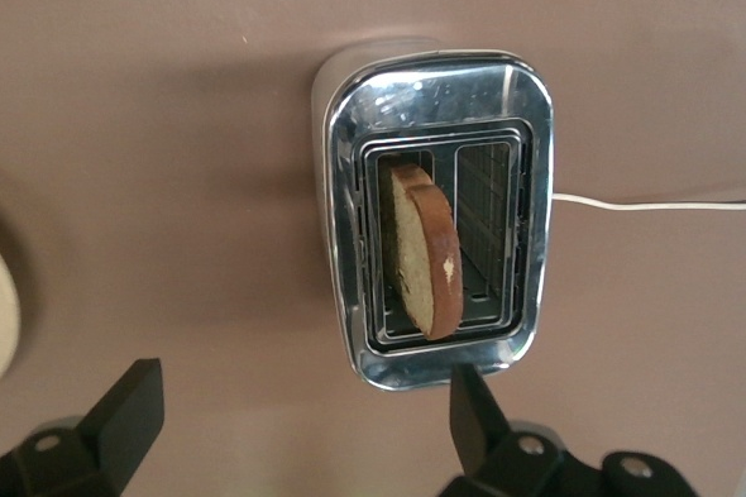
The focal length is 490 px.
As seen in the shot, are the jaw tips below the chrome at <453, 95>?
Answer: yes
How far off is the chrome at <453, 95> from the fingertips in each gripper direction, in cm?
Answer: right 8.0 centimeters, up 10.5 centimeters, forward 15.3 centimeters
